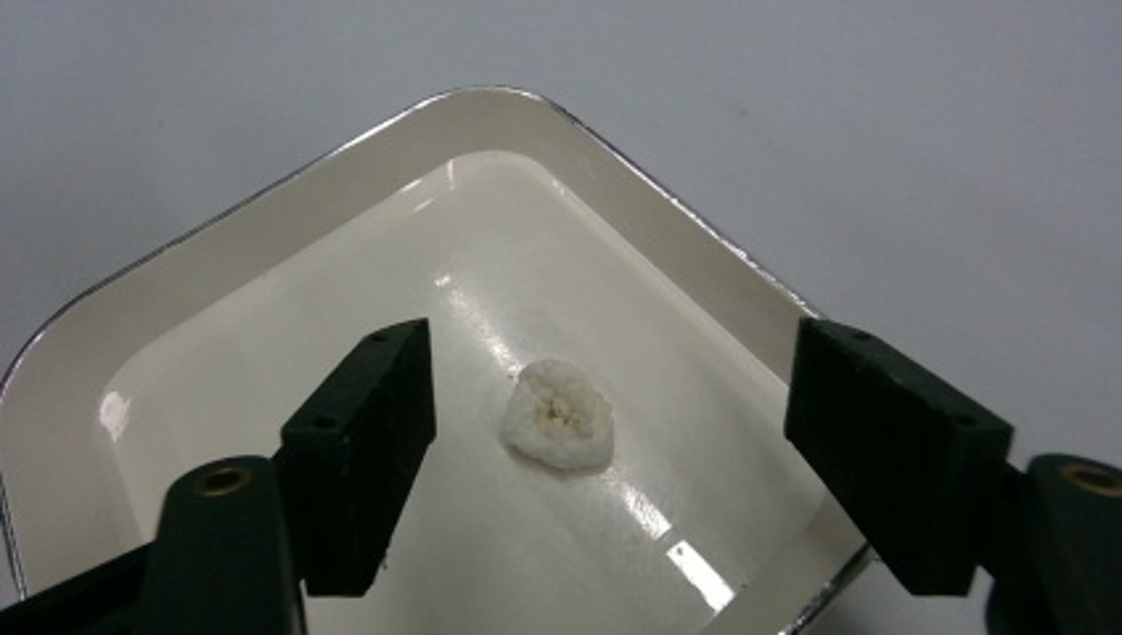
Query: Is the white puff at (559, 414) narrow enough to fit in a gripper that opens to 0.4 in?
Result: No.
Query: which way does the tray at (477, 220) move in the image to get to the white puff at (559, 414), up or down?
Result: Down.
